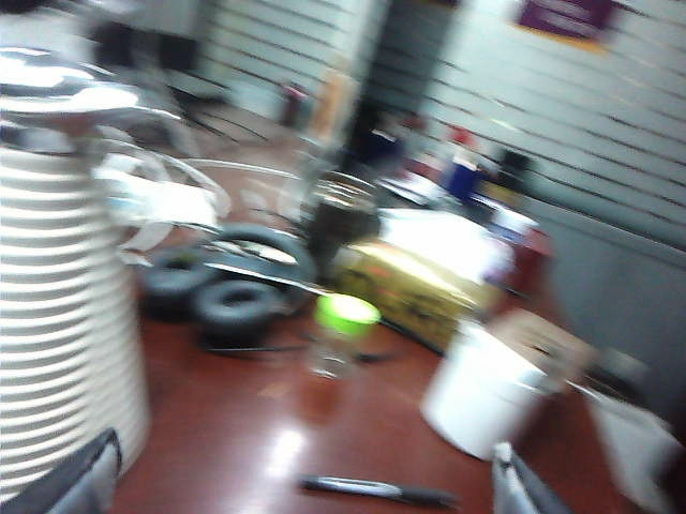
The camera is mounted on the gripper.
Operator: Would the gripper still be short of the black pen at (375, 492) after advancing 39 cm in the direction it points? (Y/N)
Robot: N
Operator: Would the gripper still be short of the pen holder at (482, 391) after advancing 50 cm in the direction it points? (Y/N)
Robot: N
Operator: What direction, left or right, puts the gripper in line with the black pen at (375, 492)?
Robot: right
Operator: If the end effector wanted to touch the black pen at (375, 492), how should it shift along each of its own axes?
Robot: 2.7 cm to the right / 28.5 cm down / 19.5 cm forward
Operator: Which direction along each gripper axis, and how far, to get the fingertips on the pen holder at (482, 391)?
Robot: 13.0 cm to the right / 25.3 cm down / 27.8 cm forward
